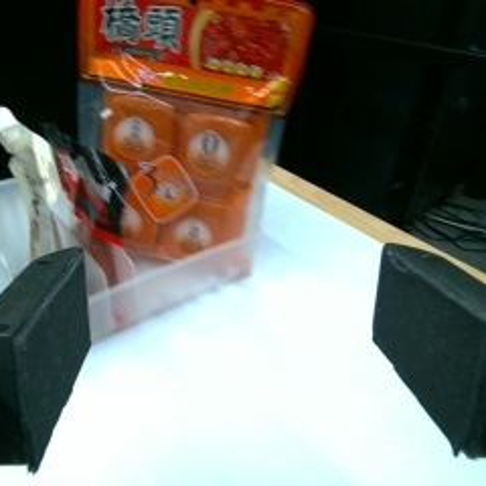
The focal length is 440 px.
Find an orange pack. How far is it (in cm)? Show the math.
Location: (191, 63)
Endpoints: (79, 129), (280, 129)
Size in pixels = 280 - 79 = 201 px
Real size ≈ 18.1 cm
Depth = focal length * real size / size in pixels = 440 * 18.1 / 201 = 39.6 cm
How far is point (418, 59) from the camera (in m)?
1.106
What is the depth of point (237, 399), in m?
0.311
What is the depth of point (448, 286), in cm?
7.8
